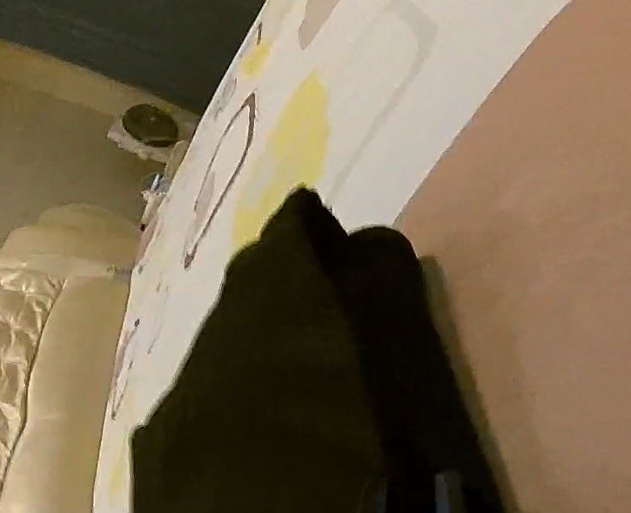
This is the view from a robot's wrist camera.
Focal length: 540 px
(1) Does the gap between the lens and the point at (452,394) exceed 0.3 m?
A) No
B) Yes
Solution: A
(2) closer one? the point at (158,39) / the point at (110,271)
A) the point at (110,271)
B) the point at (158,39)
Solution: A
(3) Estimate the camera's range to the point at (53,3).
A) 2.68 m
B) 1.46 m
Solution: A
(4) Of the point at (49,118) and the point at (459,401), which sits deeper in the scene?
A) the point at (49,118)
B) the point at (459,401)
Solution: A
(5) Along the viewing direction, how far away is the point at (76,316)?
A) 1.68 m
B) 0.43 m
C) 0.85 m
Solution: A
